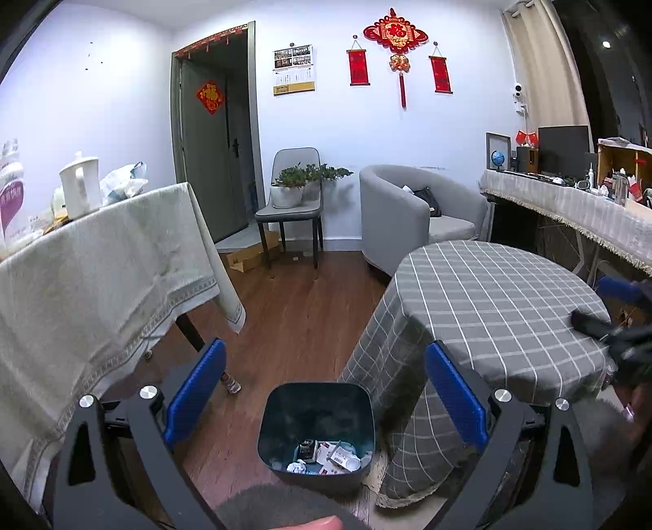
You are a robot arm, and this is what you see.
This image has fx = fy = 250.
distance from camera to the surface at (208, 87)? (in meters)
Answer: Around 1.881 meters
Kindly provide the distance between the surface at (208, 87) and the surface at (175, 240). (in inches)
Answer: Around 97.4 inches
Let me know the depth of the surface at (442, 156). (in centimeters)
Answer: Around 157.5 centimeters
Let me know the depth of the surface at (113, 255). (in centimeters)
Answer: Around 31.5 centimeters
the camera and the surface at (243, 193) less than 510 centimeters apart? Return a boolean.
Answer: True
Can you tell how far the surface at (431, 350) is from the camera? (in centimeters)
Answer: Around 10.6 centimeters
